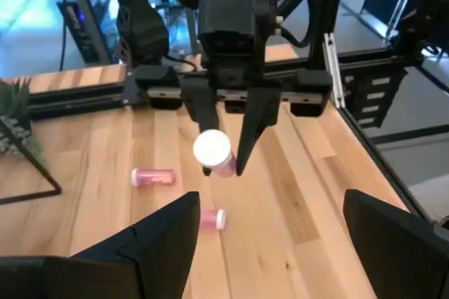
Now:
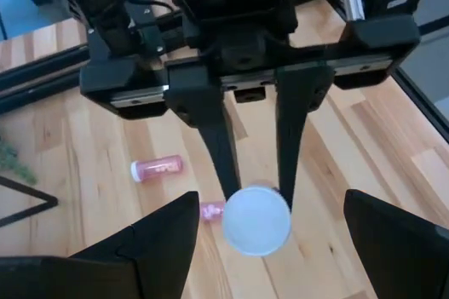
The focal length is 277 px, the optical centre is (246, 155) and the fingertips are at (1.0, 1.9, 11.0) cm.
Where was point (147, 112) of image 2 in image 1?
[167, 106]
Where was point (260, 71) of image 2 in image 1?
[241, 91]
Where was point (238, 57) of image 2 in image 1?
[228, 75]
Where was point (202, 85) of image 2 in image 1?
[204, 86]
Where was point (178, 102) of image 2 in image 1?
[188, 95]
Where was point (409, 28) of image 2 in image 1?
[326, 77]
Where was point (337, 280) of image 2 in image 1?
[289, 294]
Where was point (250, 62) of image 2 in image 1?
[234, 81]
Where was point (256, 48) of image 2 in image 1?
[238, 73]
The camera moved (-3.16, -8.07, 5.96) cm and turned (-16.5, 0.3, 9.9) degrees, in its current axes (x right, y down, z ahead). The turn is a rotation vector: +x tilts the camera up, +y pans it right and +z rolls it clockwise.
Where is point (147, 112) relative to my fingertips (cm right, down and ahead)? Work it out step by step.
Match in image 1: (167, 106)
Lens distortion: small
Without the rotation = (167, 106) rotated by (16.5, -0.3, -9.9) degrees = (143, 34)
Shift in y = 34 − 112 = -78 px
Pixels from centre = 34 − 155 = -121 px
Depth = (focal length × move down − pixels from centre × move ahead) ÷ shift = (277 × (-8.07) − (-121) × 5.96) ÷ (-78) = (-2235.39 − (-721.16)) ÷ (-78) = -1514.23 ÷ (-78) = 19.4 cm
Right of the camera = (x − centre x) × depth ÷ focal length = (147 − 246) × 19.4 ÷ 277 = -6.9 cm
Down from the camera = (y − centre y) × depth ÷ focal length = (112 − 155) × 19.4 ÷ 277 = -3.0 cm
From the fingertips = (right, down, depth) − fingertips = (-6.9, -3.0, 19.4) − (1.0, 1.9, 11.0) = (-7.9, -4.9, 8.4) cm
If I closed now, would that point be between the fingertips? no
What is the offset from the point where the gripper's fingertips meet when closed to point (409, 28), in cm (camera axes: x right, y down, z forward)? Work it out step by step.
Match in image 1: (326, 77)
Lens distortion: small
Without the rotation = (326, 77) rotated by (16.5, -0.3, -9.9) degrees = (312, -34)
Shift in x = 312 − 409 = -97 px
Pixels from centre = 312 − 246 = 66 px
Depth = (focal length × move right − pixels from centre × move ahead) ÷ shift = (277 × (-3.16) − 66 × 5.96) ÷ (-97) = (-875.32 − 393.36) ÷ (-97) = -1268.68 ÷ (-97) = 13.1 cm
Right of the camera = (x − centre x) × depth ÷ focal length = (409 − 246) × 13.1 ÷ 277 = 7.7 cm
Down from the camera = (y − centre y) × depth ÷ focal length = (28 − 155) × 13.1 ÷ 277 = -6.0 cm
From the fingertips = (right, down, depth) − fingertips = (7.7, -6.0, 13.1) − (1.0, 1.9, 11.0) = (6.7, -7.9, 2.1) cm
If I closed now, would that point be between the fingertips? no
